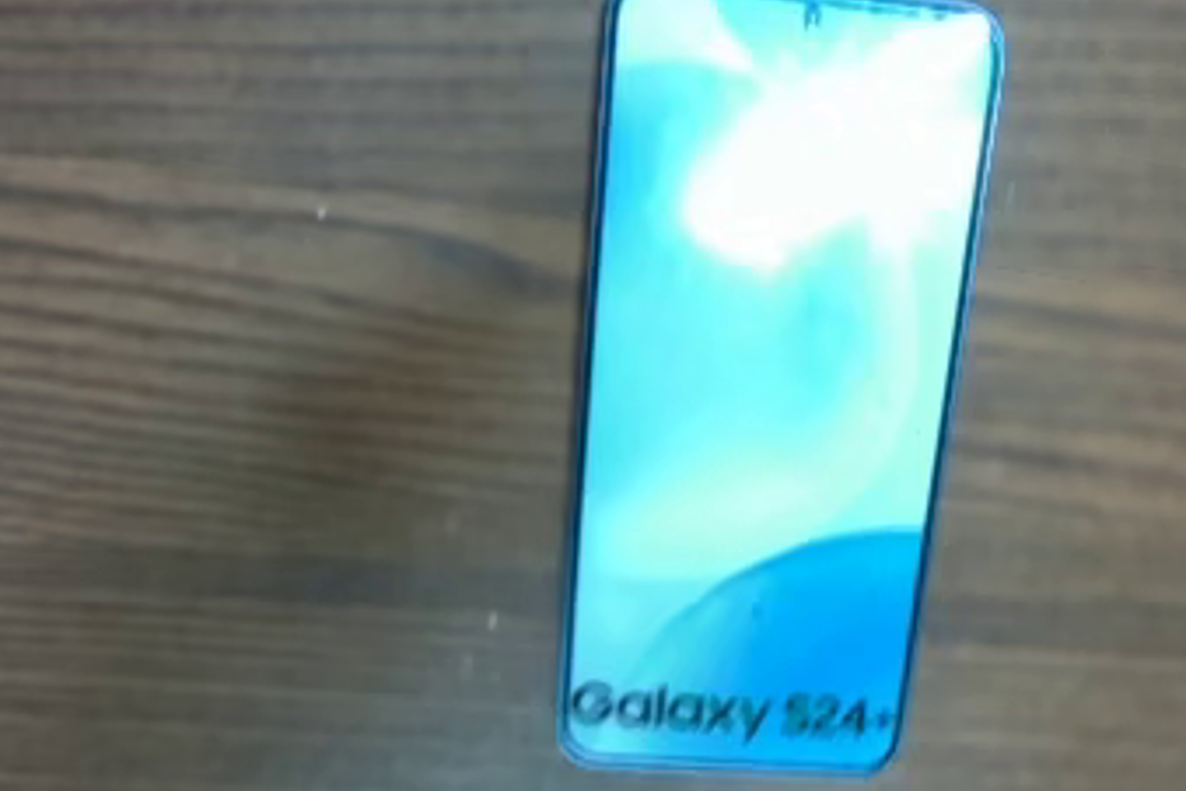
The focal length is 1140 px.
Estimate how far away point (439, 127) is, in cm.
21.5
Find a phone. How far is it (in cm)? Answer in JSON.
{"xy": [802, 92], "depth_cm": 21.3}
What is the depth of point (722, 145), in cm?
21.4
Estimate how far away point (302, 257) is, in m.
0.22
